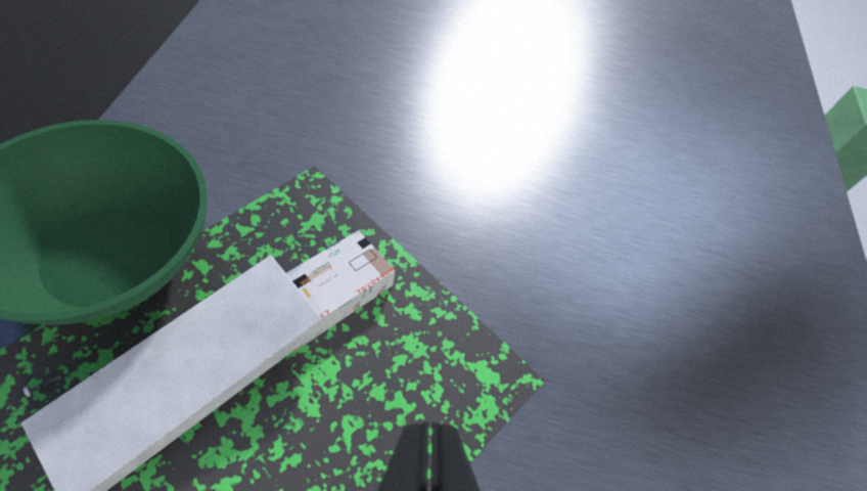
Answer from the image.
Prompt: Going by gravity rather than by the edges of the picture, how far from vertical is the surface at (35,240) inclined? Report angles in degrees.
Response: 39°

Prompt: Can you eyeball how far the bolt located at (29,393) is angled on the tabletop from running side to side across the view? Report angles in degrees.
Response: 33°

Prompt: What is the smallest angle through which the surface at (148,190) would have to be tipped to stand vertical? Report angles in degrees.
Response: 36°

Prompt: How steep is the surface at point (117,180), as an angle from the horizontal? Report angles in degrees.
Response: 55°

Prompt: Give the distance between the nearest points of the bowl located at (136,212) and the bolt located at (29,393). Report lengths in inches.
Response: 1.4 inches

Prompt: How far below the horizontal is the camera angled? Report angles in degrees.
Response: 55°

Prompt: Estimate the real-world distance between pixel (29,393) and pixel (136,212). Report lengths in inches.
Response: 6.0 inches

